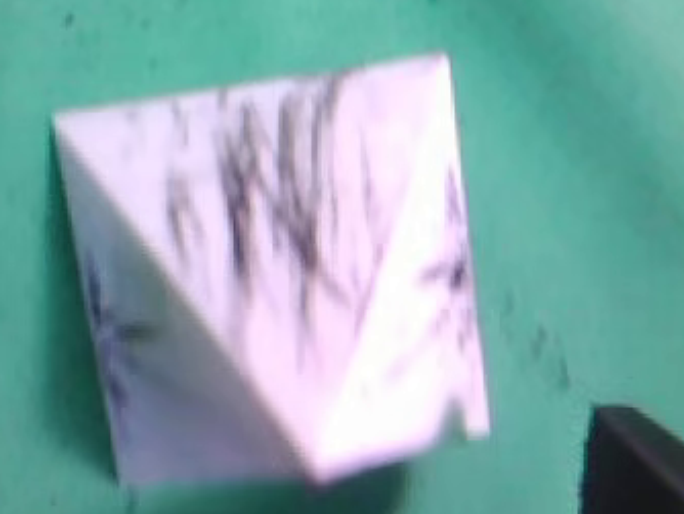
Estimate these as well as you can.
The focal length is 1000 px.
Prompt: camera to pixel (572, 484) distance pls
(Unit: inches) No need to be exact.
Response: Around 7 in

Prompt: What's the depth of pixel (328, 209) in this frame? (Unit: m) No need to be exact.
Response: Around 0.14 m

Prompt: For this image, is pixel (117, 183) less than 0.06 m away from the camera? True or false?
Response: False

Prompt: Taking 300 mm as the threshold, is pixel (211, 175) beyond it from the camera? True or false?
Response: False

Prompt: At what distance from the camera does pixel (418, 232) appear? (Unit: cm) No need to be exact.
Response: Around 14 cm

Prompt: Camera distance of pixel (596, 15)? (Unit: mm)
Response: Around 161 mm

